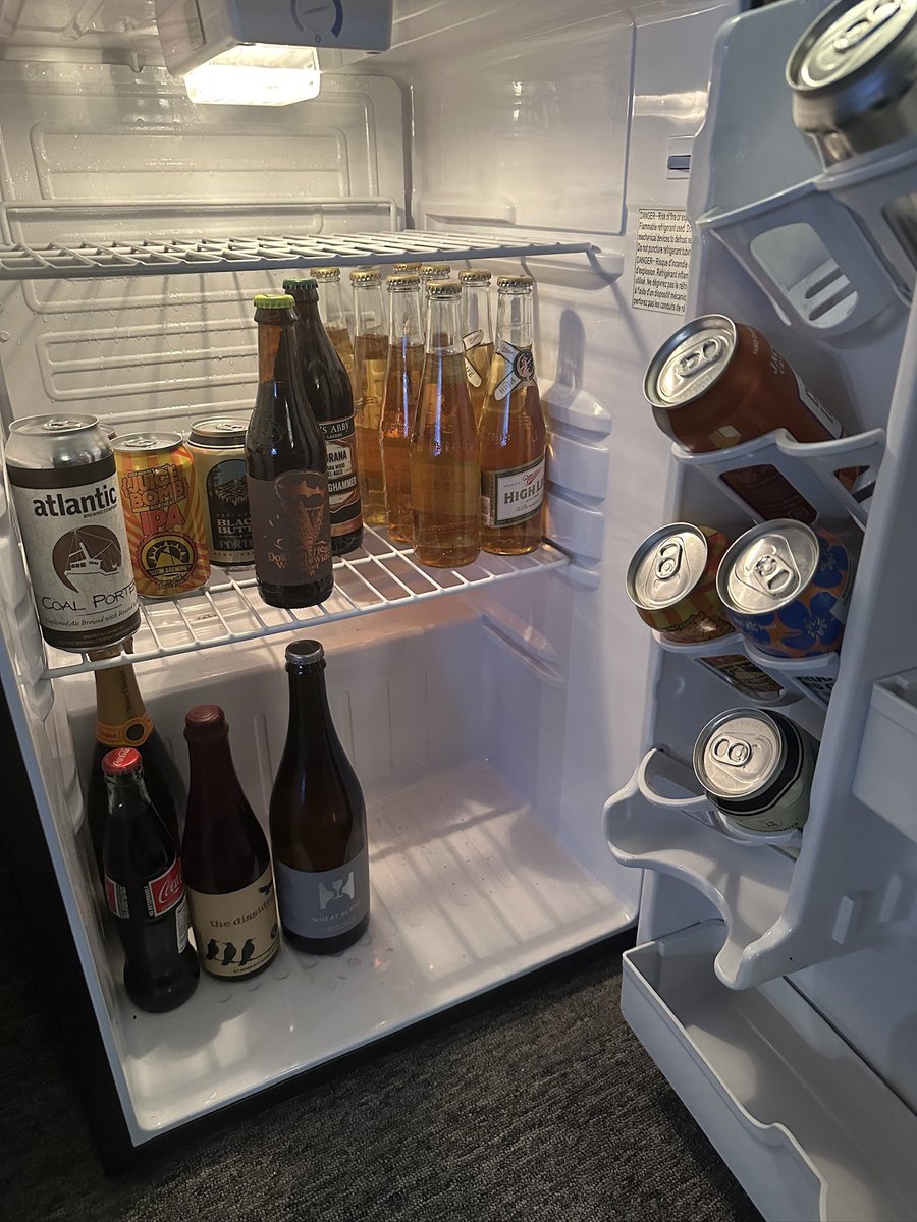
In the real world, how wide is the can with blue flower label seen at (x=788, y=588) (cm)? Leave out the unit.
7.7

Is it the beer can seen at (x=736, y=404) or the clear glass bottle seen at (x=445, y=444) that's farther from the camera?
clear glass bottle

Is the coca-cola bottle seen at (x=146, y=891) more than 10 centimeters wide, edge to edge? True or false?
false

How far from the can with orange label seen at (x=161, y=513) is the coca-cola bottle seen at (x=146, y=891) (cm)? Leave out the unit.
30.1

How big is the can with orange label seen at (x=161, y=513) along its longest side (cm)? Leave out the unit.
12.8

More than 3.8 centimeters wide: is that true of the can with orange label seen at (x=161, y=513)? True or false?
true

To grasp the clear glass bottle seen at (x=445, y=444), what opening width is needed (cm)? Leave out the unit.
5.5

